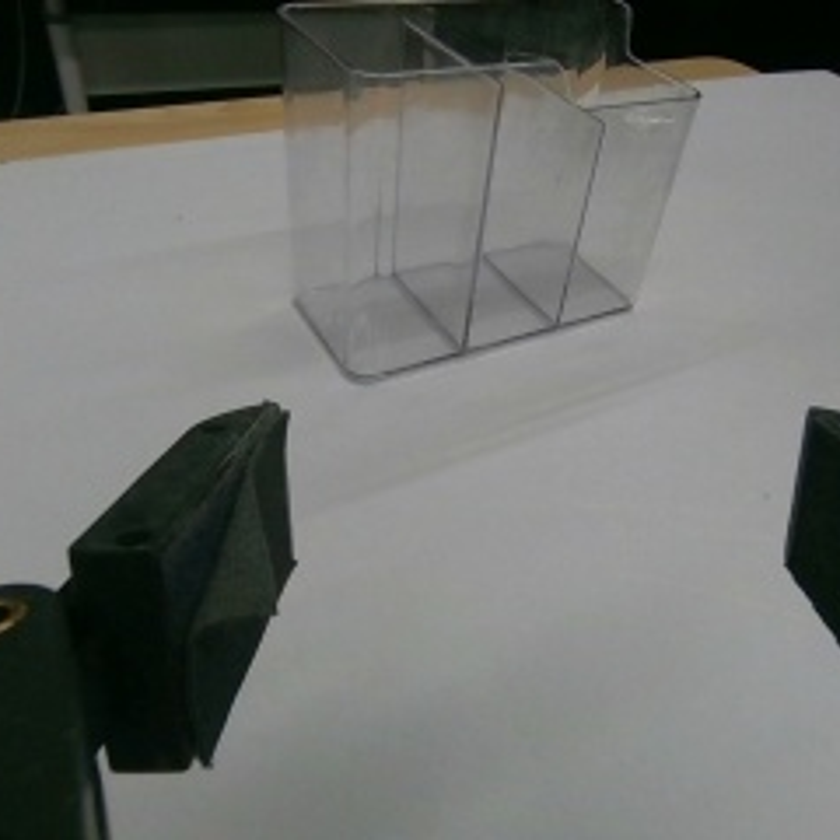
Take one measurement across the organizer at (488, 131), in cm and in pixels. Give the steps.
Real size ≈ 13.1 cm
Edge pixels: (291, 191), (669, 186)
Apparent size = √((669 − 291)² + (191 − 186)²) = 378 px
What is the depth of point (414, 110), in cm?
20.0
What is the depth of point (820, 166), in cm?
46.0
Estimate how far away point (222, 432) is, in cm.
8.9
